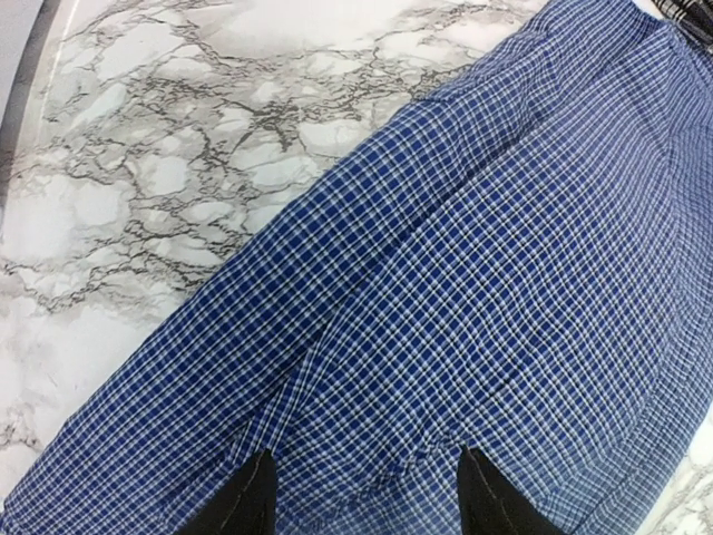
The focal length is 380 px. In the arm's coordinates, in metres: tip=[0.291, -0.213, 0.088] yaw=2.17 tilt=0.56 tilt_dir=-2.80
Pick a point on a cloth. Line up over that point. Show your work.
Cloth: at (491, 283)
Spot straight below the gripper: (344, 412)
Error right in the picture ≈ 0.070 m
Error up in the picture ≈ 0.056 m
Picture right, in the arm's axes = (cos(yaw), sin(yaw)) = (cos(2.17), sin(2.17)) = (-0.564, 0.826)
Picture up, in the arm's axes = (-sin(yaw), cos(yaw)) = (-0.826, -0.564)
Move = error right * picture right + error up * picture up = 0.070 * (-0.564, 0.826) + 0.056 * (-0.826, -0.564) = (-0.086, 0.026) m
Goal = tip + move = (0.291, -0.213) + (-0.086, 0.026) = (0.205, -0.187) m
Length of the move = sqrt((-0.086)^2 + 0.026^2) = 0.090 m
Lined up before moving (within 0.02 m)? 0.090 >= 0.02, so no
